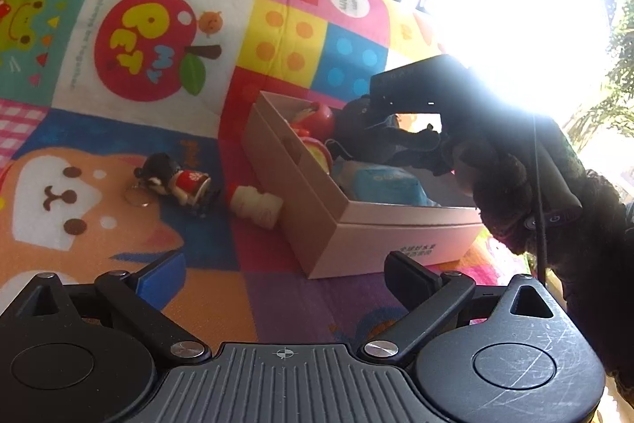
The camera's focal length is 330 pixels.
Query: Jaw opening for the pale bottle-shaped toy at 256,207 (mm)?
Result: 25 millimeters
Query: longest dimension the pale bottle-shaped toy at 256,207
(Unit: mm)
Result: 40 millimeters
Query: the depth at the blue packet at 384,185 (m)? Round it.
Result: 0.27 meters
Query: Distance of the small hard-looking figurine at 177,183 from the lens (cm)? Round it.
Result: 24 centimeters
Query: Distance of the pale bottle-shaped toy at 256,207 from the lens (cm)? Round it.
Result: 26 centimeters
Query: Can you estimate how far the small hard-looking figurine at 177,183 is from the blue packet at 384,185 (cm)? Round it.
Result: 17 centimeters
